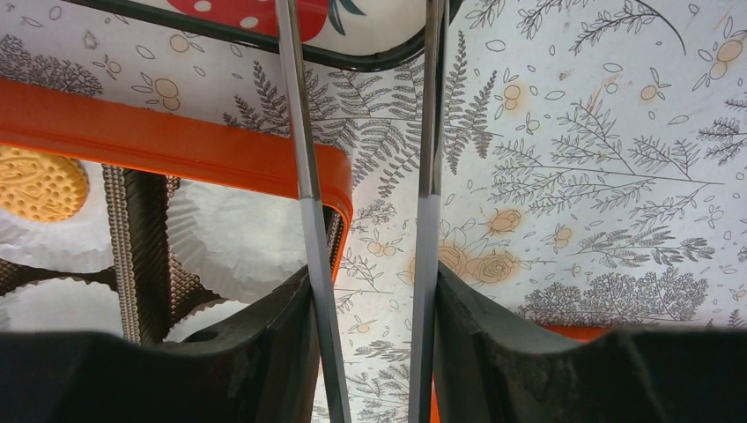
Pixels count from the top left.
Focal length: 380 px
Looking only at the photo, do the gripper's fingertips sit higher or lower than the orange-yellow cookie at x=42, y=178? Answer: lower
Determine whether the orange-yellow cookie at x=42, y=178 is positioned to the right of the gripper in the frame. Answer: no
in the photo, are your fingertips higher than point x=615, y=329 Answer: yes
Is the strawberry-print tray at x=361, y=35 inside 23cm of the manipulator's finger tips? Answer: yes
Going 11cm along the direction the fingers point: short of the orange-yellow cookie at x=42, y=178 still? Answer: no
